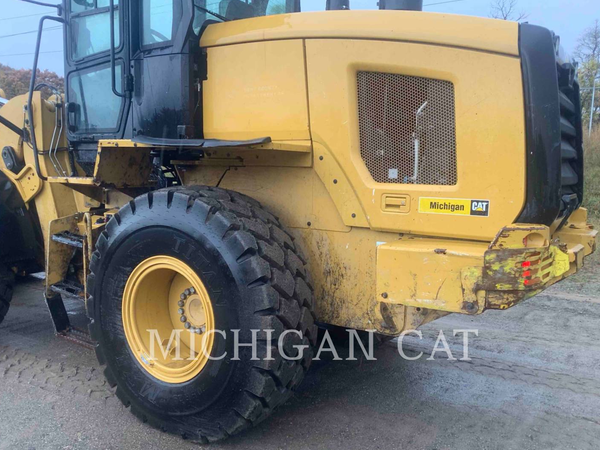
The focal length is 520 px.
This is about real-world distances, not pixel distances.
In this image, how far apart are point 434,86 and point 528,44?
1.52ft

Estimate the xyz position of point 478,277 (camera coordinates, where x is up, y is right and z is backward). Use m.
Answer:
(-0.24, 0.81, -2.35)

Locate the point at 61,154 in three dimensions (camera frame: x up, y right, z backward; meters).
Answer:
(0.60, -2.02, -4.37)

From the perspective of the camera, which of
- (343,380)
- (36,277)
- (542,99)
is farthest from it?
(36,277)

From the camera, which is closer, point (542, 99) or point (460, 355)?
point (542, 99)

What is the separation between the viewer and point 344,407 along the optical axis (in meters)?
3.29

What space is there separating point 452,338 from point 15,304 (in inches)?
174

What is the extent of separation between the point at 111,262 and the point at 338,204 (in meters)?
1.41

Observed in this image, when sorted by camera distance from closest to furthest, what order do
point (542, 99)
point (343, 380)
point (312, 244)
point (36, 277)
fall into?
point (542, 99), point (312, 244), point (343, 380), point (36, 277)

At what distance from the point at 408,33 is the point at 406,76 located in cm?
21

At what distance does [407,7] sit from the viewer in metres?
3.03

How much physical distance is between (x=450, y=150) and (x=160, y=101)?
185 centimetres

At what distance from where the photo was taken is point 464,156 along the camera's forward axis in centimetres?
256

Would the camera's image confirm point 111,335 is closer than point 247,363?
No

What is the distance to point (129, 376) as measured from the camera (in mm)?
3063

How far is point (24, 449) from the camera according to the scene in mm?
2787

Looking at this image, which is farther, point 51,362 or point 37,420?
point 51,362

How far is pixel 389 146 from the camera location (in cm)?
280

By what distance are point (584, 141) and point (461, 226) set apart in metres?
11.2

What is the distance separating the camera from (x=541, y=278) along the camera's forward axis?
2.41 metres

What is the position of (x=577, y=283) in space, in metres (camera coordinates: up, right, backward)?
(-0.71, 3.37, -6.25)

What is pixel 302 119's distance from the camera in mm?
2918

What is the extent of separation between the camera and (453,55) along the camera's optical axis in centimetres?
253
